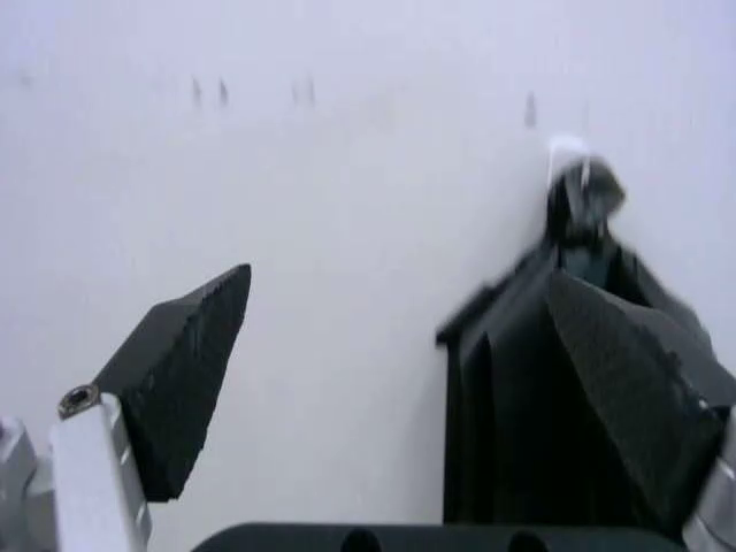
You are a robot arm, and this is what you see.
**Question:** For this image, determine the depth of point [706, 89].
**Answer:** 18.6 inches

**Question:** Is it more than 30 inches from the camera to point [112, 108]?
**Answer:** no

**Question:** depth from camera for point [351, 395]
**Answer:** 18.0 inches

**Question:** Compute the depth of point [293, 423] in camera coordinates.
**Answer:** 17.9 inches

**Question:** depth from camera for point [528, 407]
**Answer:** 16.0 inches

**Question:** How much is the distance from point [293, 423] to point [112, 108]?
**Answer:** 13.7 inches

